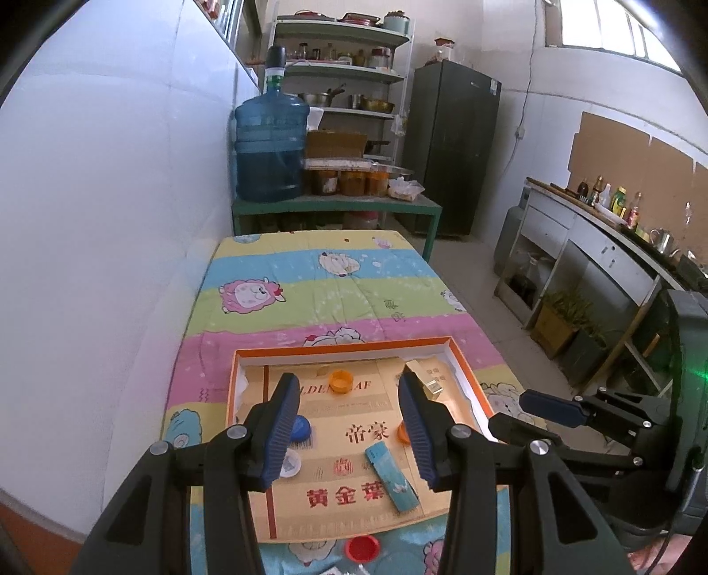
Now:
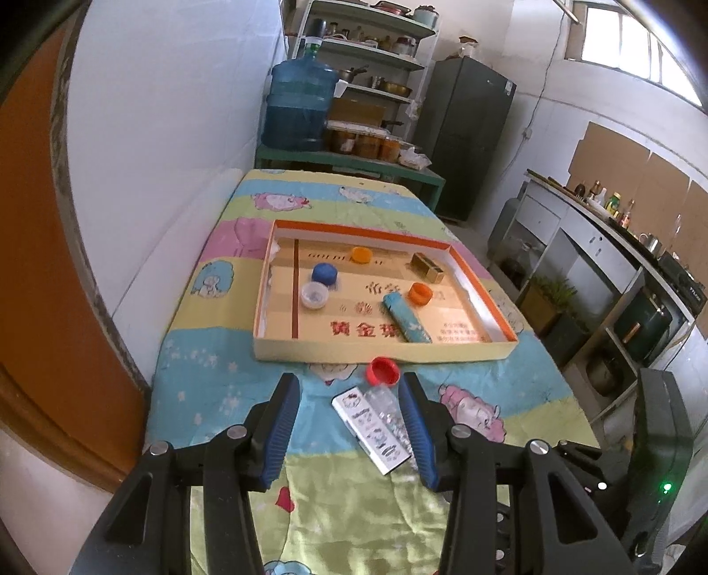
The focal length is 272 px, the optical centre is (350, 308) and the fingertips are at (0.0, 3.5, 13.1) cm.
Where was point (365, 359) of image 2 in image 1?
[345, 536]
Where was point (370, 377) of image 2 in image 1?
[349, 557]
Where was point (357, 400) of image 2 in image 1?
out of view
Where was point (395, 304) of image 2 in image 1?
[379, 461]
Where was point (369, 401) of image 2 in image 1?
out of view
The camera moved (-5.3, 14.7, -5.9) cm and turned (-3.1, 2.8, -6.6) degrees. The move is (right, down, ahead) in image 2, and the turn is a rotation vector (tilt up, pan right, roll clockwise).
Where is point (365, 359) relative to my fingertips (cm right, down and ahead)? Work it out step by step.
Same point in image 1: (345, 536)
Lens distortion: too large to triangulate
Estimated depth ≈ 24.9 cm
Right of the camera = (x − centre x) × depth / focal length = (365 − 350) × 24.9 / 272 = 1.4 cm
Down from the camera = (y − centre y) × depth / focal length = (359 − 308) × 24.9 / 272 = 4.7 cm
From the fingertips = (right, down, depth) − fingertips = (1.4, 4.7, 24.9) − (0.0, 3.5, 13.1) = (1.4, 1.2, 11.8) cm
Would the fingertips close on that exact spot? no
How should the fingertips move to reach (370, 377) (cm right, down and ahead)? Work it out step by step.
Same point in image 1: (349, 557)
Lens distortion: too large to triangulate
Estimated depth ≈ 23.6 cm
Right of the camera = (x − centre x) × depth / focal length = (370 − 350) × 23.6 / 272 = 1.7 cm
Down from the camera = (y − centre y) × depth / focal length = (377 − 308) × 23.6 / 272 = 6.0 cm
From the fingertips = (right, down, depth) − fingertips = (1.7, 6.0, 23.6) − (0.0, 3.5, 13.1) = (1.7, 2.5, 10.5) cm
Would the fingertips close on that exact spot? no
